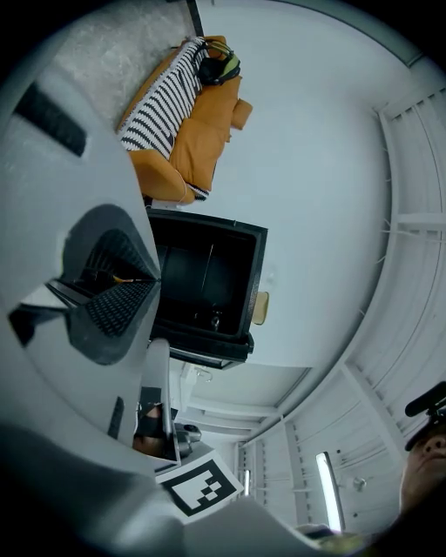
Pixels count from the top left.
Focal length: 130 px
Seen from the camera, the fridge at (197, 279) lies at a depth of 66 cm.
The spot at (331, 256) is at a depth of 102 cm.
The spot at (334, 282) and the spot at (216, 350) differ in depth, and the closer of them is the spot at (216, 350).
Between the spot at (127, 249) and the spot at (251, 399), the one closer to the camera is the spot at (127, 249).
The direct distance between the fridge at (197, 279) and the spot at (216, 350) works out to 41 cm.
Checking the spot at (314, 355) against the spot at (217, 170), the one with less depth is the spot at (217, 170).
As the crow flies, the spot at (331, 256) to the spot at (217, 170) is 127 cm.
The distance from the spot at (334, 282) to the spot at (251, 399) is 242 cm.
